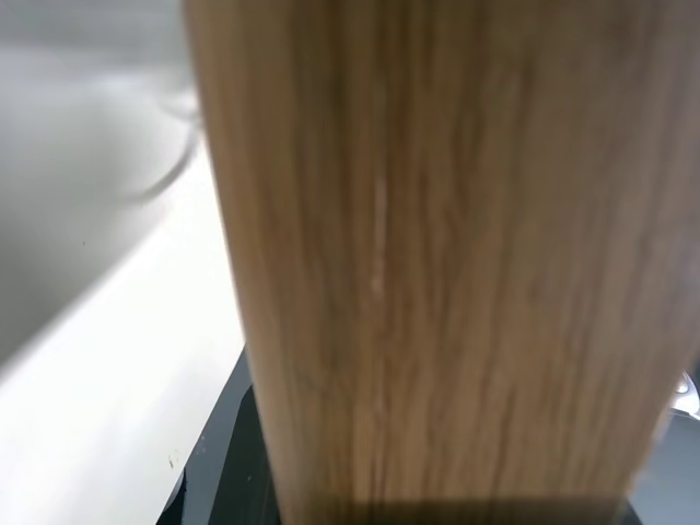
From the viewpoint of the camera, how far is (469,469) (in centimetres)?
6.0

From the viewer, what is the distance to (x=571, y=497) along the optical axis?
6.2 cm

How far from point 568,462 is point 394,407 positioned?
26 mm

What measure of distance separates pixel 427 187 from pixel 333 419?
35 millimetres

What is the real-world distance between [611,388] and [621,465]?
0.043 ft

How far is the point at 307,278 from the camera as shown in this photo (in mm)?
56

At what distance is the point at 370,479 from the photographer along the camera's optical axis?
0.202 feet

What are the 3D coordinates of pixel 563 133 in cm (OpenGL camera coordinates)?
(2.4, 1.5, -4.8)

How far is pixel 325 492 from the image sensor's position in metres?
0.064

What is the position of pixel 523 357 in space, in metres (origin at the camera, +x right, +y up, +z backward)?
(0.023, -0.012, -0.056)

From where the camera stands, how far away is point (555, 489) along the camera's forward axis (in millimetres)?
61

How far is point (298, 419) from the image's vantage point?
62mm

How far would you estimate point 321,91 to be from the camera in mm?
47

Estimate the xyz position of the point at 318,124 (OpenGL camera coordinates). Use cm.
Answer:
(-0.4, 1.6, -4.9)

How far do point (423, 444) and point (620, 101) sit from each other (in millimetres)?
49

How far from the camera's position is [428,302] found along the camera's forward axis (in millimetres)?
56
